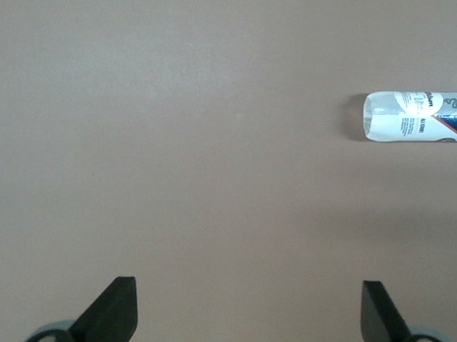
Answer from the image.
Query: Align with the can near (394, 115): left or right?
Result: right
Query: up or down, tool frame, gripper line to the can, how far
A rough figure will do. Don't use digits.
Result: ninety millimetres up
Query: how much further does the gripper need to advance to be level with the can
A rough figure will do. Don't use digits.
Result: three hundred ninety-three millimetres
